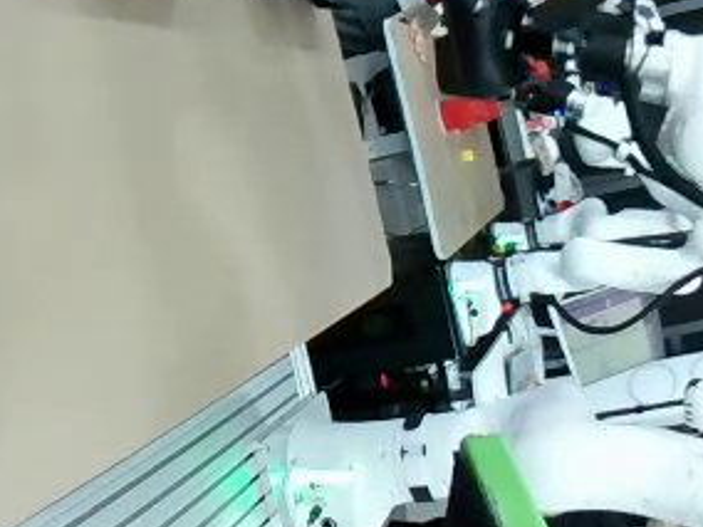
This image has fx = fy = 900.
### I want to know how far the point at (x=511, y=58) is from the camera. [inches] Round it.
41 in

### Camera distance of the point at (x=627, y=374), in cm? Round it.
319 cm

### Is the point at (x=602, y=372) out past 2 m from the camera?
Yes

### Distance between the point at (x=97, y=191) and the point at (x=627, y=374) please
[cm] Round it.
286 cm

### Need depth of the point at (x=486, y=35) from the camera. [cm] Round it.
101 cm

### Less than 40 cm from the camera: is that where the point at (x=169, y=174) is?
No

